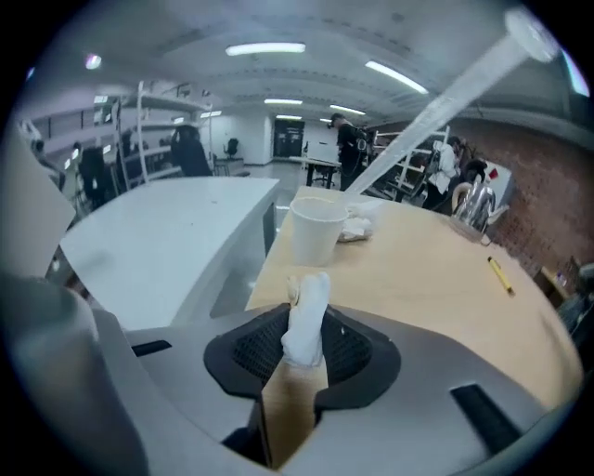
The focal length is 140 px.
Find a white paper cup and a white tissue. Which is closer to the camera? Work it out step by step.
White paper cup: pixel (308, 210), depth ≈ 19.7 cm
White tissue: pixel (302, 341), depth ≈ 9.1 cm
Compare the depths: 9.1 < 19.7
Answer: white tissue
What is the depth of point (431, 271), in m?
0.182
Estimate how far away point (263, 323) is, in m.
0.075
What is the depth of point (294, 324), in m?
0.096
